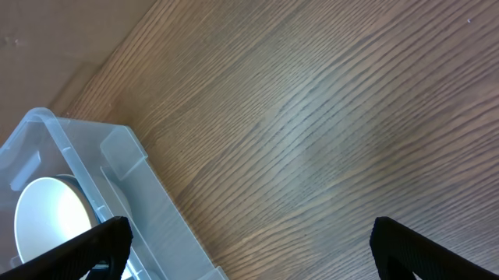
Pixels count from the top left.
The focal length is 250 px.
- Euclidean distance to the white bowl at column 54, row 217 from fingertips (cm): 42.3
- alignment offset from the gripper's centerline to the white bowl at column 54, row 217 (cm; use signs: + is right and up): [-29.7, -19.9]
